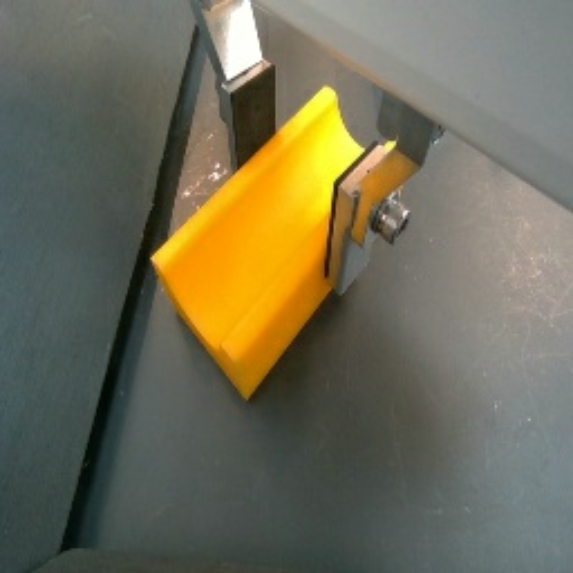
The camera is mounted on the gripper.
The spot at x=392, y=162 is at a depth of 3.9 inches.
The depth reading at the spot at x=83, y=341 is 5.0 inches.
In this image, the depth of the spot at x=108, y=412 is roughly 5.3 inches.
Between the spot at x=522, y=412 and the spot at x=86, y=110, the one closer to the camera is the spot at x=522, y=412.
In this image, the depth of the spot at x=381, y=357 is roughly 5.4 inches.
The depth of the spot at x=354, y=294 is 5.8 inches.
